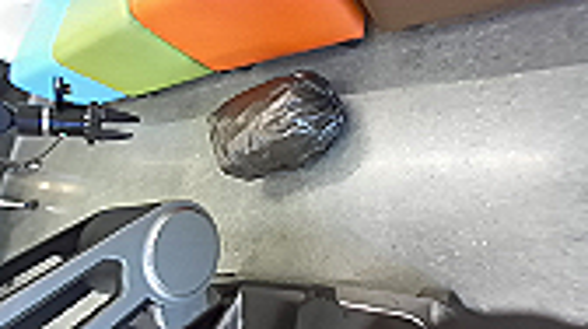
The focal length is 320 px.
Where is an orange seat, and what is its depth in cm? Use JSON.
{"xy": [232, 33], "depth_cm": 90.0}
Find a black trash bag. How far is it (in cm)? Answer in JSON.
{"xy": [278, 124], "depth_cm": 76.0}
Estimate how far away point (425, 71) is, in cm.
81.2
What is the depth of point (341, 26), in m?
0.804
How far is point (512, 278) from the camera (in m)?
0.604
